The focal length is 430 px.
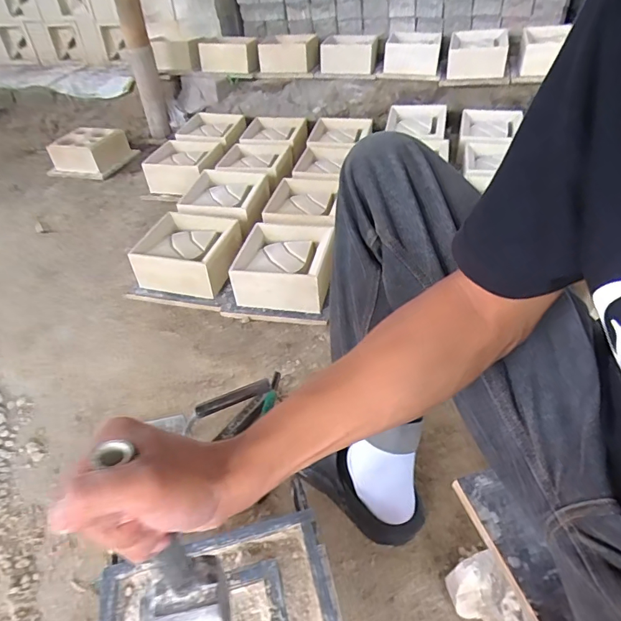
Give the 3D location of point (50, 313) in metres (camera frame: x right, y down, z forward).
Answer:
(-0.604, 0.006, 1.005)

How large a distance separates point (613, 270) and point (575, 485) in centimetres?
19.5

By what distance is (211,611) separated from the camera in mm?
349

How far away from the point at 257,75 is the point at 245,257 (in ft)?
3.436

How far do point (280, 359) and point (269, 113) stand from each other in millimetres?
1223

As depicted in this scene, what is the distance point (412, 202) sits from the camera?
0.450m

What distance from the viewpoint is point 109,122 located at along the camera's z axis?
73.29 inches

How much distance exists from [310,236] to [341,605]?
2.455 feet

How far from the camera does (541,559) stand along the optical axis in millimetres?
437

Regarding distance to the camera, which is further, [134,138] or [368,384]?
[134,138]

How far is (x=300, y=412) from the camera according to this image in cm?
29.4

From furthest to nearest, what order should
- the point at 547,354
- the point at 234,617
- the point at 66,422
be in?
the point at 66,422 → the point at 234,617 → the point at 547,354

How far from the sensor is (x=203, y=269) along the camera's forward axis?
3.202 feet

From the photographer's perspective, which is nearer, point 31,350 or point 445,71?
point 31,350

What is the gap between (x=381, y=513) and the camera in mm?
579

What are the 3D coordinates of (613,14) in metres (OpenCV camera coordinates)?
(0.139, -0.136, 0.198)

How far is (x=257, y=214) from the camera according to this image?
1.175 meters

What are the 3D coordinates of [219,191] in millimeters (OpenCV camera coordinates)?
(-257, -334, 1221)

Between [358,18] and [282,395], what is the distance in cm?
189.5

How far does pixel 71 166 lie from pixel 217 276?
87.1 cm

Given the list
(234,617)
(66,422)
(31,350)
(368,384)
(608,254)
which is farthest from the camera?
(31,350)

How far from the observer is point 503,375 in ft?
1.316

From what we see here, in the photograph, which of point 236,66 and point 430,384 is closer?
point 430,384
